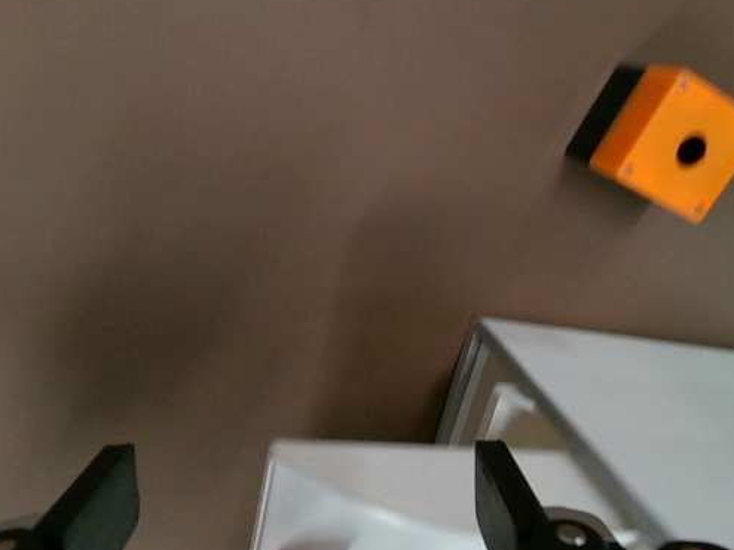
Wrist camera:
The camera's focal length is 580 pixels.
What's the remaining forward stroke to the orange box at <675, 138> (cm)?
20.4

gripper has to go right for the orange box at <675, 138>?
yes

